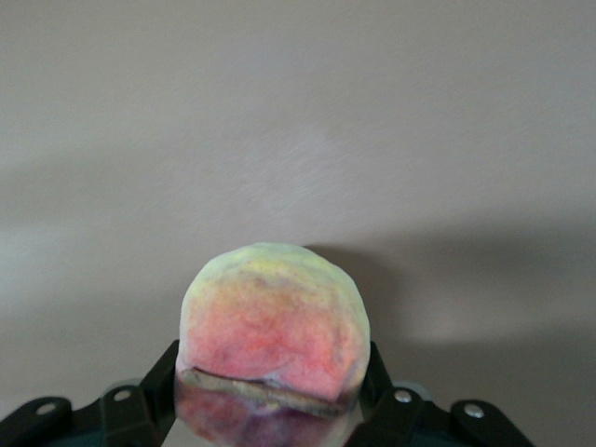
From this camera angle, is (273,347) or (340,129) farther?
(340,129)

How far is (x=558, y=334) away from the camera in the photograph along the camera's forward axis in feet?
0.50

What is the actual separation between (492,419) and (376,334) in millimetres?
75

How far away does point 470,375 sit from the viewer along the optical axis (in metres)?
0.16

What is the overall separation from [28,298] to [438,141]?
0.25 meters

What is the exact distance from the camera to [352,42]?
0.554 feet

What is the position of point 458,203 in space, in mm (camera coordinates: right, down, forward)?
(71, -10, 161)

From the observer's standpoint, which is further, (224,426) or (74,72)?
(74,72)

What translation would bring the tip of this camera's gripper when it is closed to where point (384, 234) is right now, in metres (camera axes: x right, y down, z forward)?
(0.050, -0.055, 0.005)

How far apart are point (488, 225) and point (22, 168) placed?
262 mm

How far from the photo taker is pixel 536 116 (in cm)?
15.2

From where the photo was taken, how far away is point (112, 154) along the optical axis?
202 millimetres

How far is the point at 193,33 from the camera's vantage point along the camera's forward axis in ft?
0.62

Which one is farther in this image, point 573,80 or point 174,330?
point 174,330

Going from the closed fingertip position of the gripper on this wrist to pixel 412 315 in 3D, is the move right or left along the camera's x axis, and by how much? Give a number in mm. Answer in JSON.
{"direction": "right", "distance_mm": 63}

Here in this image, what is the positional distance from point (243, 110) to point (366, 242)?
0.297 ft

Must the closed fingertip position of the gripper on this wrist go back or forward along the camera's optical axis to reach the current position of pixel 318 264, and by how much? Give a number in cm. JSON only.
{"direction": "back", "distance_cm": 3.4}

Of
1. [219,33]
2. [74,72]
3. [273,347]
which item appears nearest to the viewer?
[273,347]

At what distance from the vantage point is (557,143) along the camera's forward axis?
150mm

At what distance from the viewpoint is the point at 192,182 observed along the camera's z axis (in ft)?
0.63

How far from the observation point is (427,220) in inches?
6.47

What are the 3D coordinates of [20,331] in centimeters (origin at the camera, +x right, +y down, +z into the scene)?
(-17.4, 6.6, 22.2)

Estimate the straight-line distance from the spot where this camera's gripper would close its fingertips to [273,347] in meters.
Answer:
0.06

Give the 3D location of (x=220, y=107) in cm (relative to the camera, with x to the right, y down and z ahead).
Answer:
(-4.1, -6.1, 18.6)

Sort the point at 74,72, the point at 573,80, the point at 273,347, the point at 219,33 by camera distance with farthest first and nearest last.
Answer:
the point at 74,72 → the point at 219,33 → the point at 573,80 → the point at 273,347

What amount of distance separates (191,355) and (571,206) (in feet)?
0.53

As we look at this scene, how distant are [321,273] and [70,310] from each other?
0.17 metres
